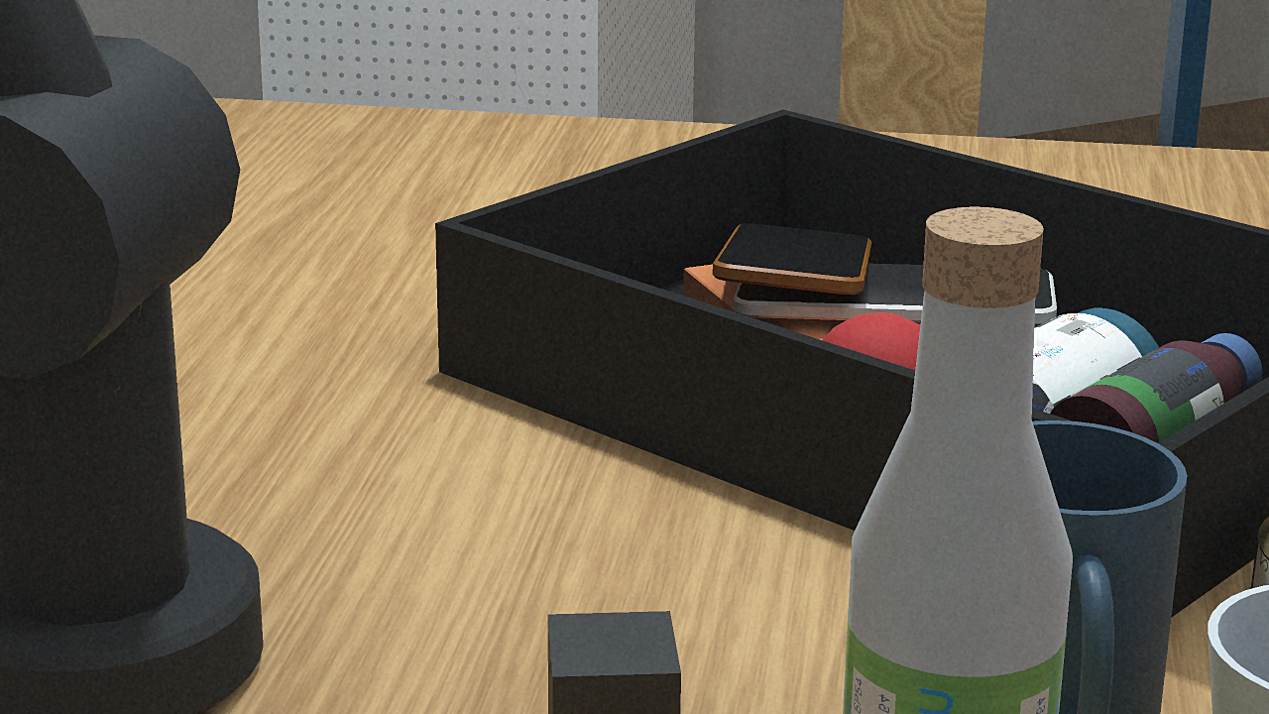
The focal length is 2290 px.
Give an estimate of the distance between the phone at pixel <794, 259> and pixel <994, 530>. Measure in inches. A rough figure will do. 20
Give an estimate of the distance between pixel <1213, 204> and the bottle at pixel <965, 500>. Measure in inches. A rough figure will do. 31
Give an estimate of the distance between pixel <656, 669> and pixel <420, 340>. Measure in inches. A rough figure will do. 16
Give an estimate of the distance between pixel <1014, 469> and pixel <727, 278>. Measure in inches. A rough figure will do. 18
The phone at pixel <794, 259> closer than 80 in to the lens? Yes.
